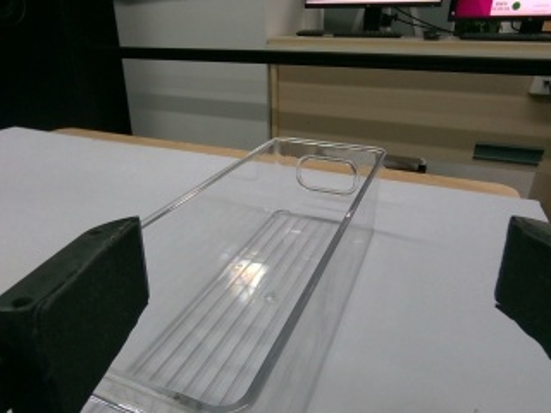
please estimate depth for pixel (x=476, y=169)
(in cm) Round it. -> ~136 cm
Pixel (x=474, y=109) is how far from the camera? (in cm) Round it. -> ~126 cm
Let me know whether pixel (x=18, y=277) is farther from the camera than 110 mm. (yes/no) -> yes
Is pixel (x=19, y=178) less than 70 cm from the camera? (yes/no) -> yes
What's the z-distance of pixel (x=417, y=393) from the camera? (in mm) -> ~180 mm
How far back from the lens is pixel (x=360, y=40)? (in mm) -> ~1326 mm
